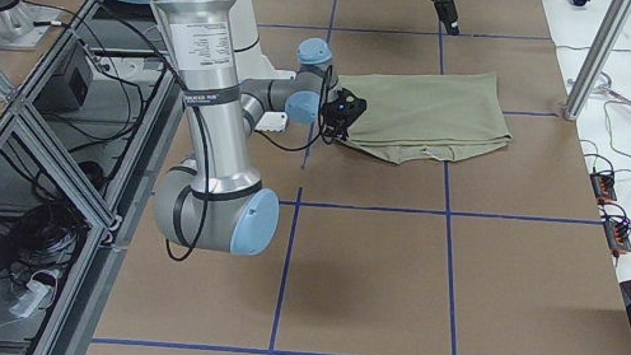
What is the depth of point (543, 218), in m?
1.231
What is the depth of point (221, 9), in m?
0.659
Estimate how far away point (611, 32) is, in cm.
118.7
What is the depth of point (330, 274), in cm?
113.1
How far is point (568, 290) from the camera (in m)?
1.109
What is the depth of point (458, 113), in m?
1.445
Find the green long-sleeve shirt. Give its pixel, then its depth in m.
(405, 117), 1.430 m
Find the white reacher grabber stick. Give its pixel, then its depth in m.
(602, 88), 1.674 m
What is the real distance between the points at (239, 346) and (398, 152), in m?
0.685
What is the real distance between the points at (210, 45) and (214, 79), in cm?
4.7
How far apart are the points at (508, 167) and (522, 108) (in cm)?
25.4
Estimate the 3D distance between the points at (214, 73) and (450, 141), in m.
0.840
